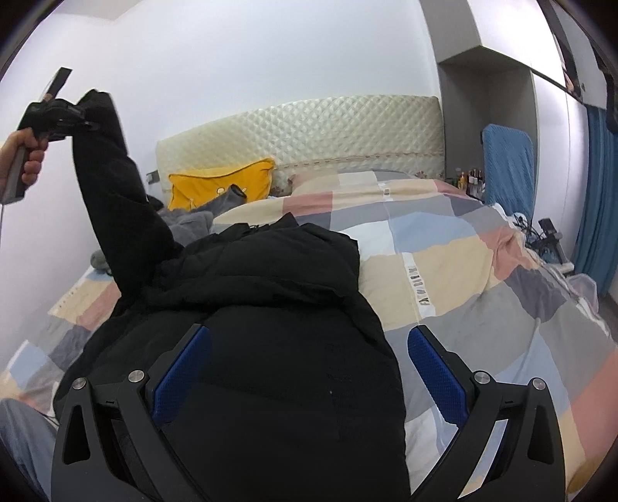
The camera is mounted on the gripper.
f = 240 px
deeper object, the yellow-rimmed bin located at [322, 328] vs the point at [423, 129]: Can't see any yellow-rimmed bin
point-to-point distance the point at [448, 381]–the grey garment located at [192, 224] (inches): 32.5
